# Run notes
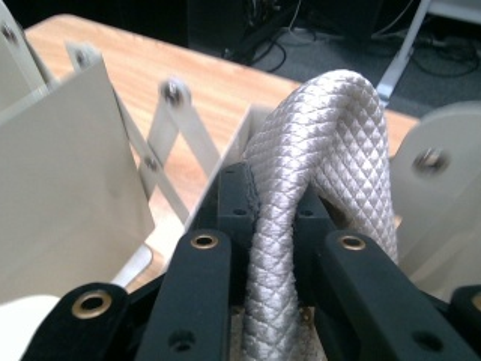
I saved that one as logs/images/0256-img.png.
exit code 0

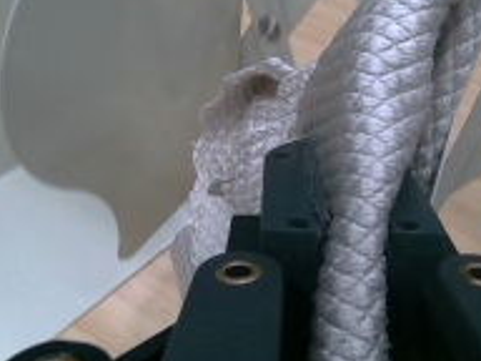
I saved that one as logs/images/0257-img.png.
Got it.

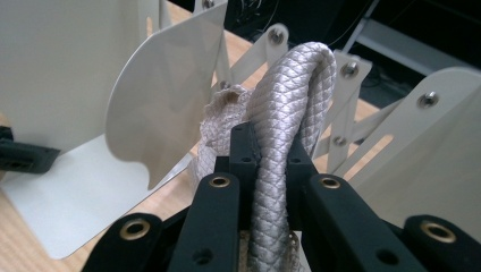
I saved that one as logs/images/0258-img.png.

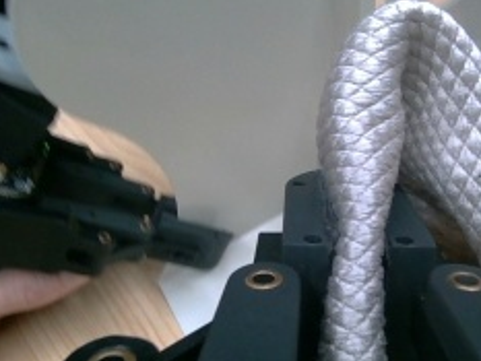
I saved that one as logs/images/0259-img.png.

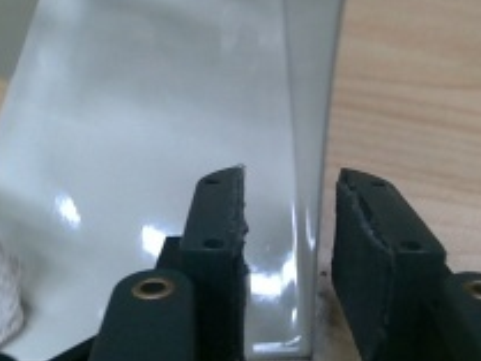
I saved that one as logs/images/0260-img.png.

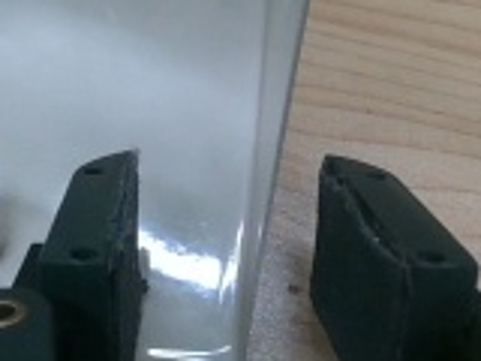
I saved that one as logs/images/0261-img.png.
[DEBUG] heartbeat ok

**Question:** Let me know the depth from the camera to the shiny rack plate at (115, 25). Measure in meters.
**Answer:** 0.139 meters.

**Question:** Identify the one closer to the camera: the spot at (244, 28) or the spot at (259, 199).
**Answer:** The spot at (259, 199).

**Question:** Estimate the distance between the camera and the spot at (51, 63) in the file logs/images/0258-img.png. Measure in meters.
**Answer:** 0.170 meters.

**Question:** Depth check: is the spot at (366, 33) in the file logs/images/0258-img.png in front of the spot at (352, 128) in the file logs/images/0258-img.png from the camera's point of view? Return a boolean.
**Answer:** False

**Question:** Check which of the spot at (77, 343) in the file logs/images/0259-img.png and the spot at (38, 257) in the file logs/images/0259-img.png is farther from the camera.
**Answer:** The spot at (77, 343) in the file logs/images/0259-img.png.

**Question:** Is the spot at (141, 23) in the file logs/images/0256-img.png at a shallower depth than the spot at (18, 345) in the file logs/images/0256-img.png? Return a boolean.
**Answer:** False

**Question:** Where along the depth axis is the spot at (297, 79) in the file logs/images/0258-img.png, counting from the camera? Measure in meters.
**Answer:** 0.090 meters.

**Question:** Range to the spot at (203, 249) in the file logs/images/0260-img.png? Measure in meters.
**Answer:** 0.069 meters.

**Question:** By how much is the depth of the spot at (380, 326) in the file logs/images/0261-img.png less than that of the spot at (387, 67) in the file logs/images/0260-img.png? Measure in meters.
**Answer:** 0.078 meters.

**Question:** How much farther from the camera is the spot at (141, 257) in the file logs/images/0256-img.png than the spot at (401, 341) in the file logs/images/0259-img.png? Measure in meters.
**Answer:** 0.162 meters.

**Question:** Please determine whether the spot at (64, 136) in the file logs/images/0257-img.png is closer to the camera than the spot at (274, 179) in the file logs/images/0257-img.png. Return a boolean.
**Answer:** False

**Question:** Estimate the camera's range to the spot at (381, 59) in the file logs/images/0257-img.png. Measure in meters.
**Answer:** 0.088 meters.

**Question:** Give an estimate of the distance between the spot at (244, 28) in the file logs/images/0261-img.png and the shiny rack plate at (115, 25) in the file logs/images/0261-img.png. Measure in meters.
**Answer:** 0.028 meters.

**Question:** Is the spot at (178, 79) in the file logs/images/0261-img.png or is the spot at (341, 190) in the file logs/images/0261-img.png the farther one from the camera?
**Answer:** The spot at (178, 79) in the file logs/images/0261-img.png.

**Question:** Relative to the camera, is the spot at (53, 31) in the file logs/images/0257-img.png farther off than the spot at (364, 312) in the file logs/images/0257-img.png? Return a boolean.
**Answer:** True

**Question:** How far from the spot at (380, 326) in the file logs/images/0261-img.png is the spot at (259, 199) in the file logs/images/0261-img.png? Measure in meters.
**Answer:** 0.048 meters.

